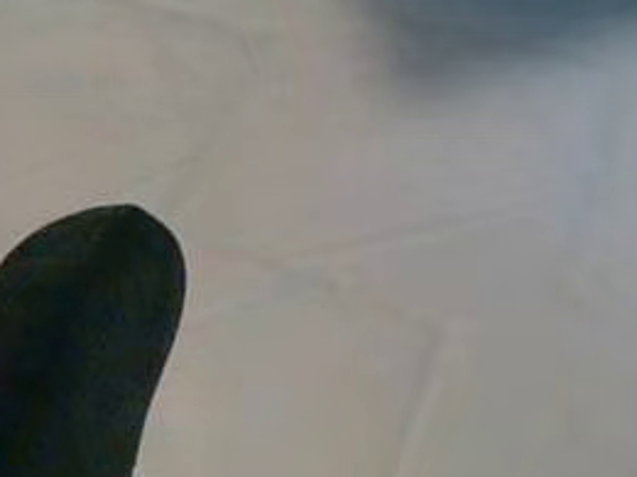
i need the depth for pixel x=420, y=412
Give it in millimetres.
272mm

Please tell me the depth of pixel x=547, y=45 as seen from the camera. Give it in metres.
0.340m

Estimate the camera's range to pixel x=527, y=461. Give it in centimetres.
26.2cm

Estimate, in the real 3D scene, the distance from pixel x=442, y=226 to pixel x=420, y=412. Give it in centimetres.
6.1cm

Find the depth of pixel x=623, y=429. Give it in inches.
10.4in

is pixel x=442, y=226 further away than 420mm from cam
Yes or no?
no

